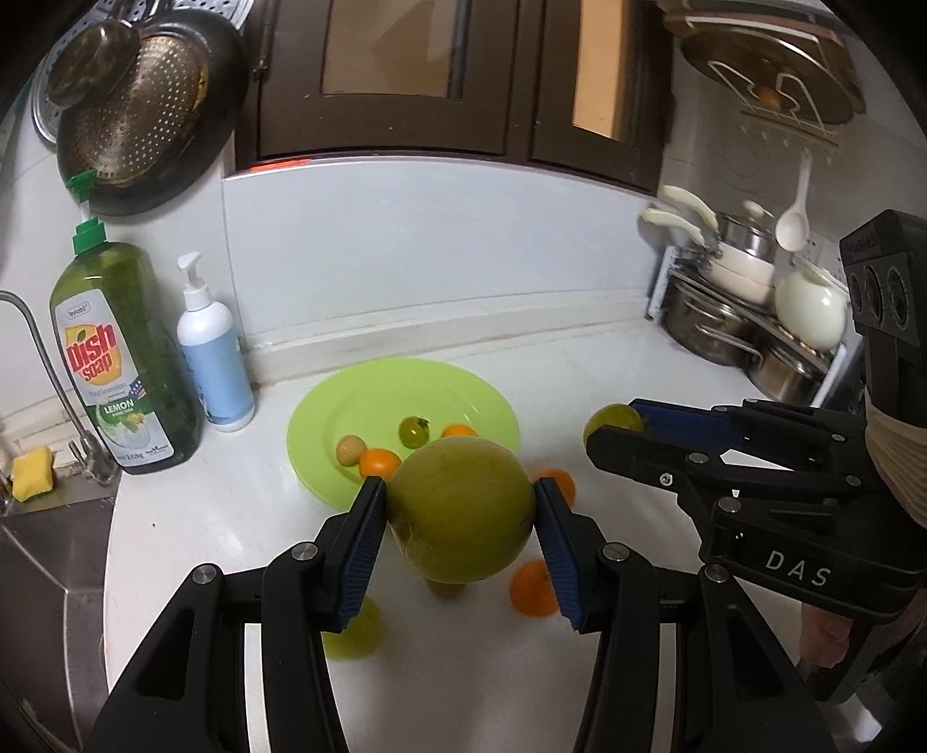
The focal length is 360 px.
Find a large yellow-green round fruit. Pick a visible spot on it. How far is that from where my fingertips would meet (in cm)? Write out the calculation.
Where the fingertips would meet: pixel (458, 485), depth ≈ 13.1 cm
Large yellow-green round fruit: pixel (462, 497), depth ≈ 9.6 cm
Forward = object depth - fingertip depth = 9.6 - 13.1 = -3.5 cm
Right of the fingertips ≈ 0.1 cm
Down from the fingertips ≈ -0.6 cm
Straight-line distance = sqrt(forward^2 + right^2 + down^2) = sqrt((-3.5)^2 + 0.1^2 + (-0.6)^2) = 3.6 cm
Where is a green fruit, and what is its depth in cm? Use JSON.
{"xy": [619, 414], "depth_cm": 13.8}
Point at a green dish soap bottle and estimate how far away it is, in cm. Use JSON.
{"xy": [159, 424], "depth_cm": 24.0}
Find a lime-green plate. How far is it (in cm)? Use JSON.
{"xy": [368, 398], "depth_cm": 37.7}
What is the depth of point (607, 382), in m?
0.457
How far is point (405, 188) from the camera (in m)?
0.350
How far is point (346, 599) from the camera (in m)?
0.068
